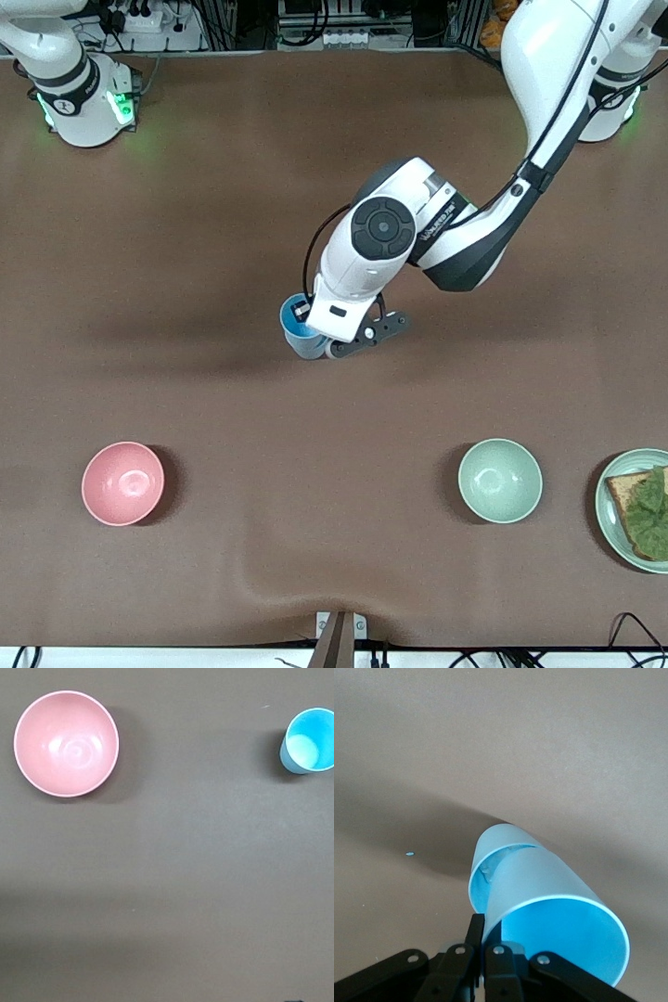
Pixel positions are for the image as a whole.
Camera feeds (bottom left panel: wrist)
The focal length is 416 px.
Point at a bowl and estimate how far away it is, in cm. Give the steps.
Position in the image: (65, 743)
Edges: (65, 690), (65, 797)
Size in the image = 797 - 690 = 107 px
Actual size ≈ 13.6 cm
Distance from the camera = focal length × actual size / size in the image = 416 × 13.6 / 107 = 52.9 cm
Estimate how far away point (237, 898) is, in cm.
58.5
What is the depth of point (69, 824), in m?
0.58
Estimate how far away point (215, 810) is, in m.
0.58
